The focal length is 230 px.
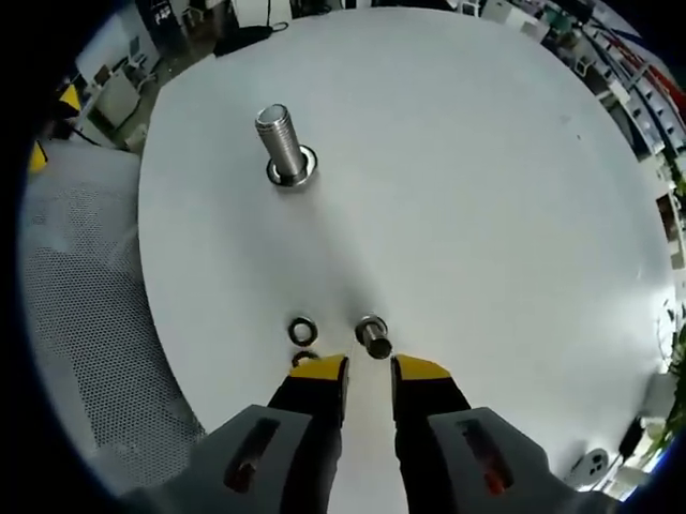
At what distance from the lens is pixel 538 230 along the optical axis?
0.532ft

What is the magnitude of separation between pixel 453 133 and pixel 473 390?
0.22m

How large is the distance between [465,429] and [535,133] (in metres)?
0.32

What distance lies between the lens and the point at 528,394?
0.13 metres

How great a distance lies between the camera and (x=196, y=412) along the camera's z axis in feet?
0.40

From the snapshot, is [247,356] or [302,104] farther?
[302,104]

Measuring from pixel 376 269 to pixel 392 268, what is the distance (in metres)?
0.01

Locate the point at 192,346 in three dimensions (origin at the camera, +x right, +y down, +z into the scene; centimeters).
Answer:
(-13.1, 7.0, 13.4)

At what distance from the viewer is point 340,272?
0.491 feet

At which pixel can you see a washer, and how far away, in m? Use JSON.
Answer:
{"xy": [302, 329], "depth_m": 0.141}

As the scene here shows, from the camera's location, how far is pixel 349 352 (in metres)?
0.14

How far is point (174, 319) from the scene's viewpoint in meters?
0.14

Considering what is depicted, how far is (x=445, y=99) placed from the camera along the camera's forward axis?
0.628ft

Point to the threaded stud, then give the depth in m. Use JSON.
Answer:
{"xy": [283, 149], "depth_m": 0.117}

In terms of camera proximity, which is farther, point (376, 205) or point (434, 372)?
point (376, 205)

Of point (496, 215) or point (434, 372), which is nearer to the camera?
point (434, 372)

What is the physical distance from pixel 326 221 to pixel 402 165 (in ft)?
0.25

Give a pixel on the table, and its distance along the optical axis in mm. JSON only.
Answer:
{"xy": [483, 192], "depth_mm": 167}

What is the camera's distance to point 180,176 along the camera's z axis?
0.539 feet

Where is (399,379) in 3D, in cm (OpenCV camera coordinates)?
(1.7, 5.1, 8.5)
